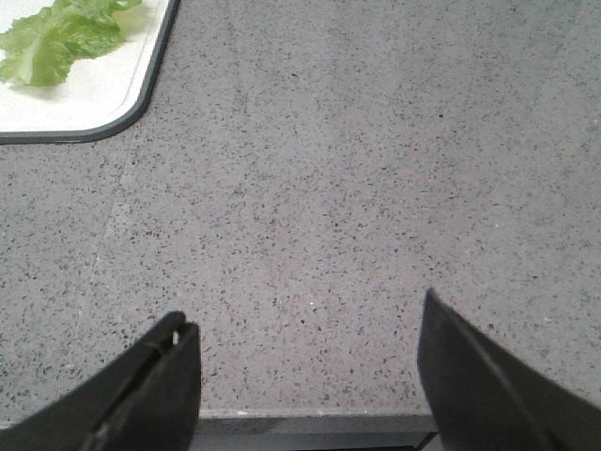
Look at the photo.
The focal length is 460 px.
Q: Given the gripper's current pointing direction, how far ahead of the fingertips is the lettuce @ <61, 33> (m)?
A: 0.336m
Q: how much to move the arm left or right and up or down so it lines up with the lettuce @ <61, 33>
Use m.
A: left by 0.211m, up by 0.076m
